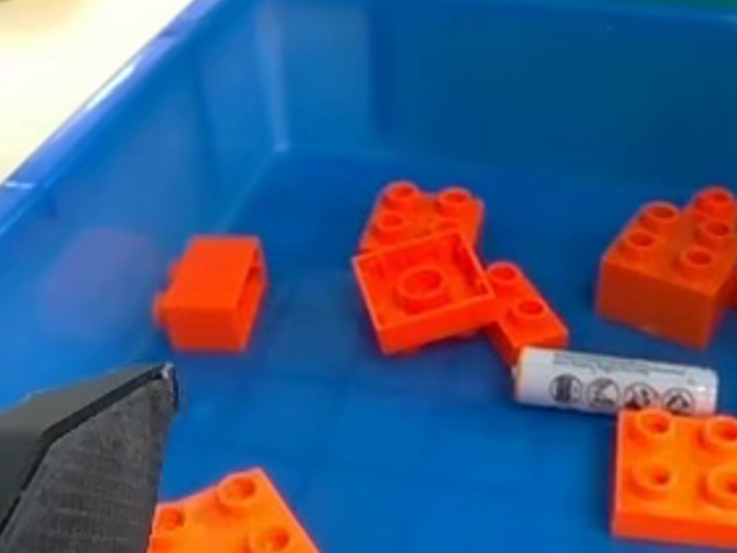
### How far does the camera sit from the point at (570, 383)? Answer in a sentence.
The point at (570, 383) has a depth from the camera of 24 cm.

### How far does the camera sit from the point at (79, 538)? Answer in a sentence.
The point at (79, 538) has a depth from the camera of 8 cm.

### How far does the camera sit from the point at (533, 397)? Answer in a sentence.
The point at (533, 397) has a depth from the camera of 24 cm.

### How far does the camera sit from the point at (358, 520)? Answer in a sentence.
The point at (358, 520) has a depth from the camera of 22 cm.

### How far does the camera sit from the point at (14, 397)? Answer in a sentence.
The point at (14, 397) has a depth from the camera of 22 cm.

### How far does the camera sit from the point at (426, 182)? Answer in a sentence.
The point at (426, 182) has a depth from the camera of 33 cm.

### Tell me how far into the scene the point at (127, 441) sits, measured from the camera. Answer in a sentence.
The point at (127, 441) is at a depth of 9 cm.

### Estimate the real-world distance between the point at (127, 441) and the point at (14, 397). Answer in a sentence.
As the crow flies, the point at (127, 441) to the point at (14, 397) is 14 cm.

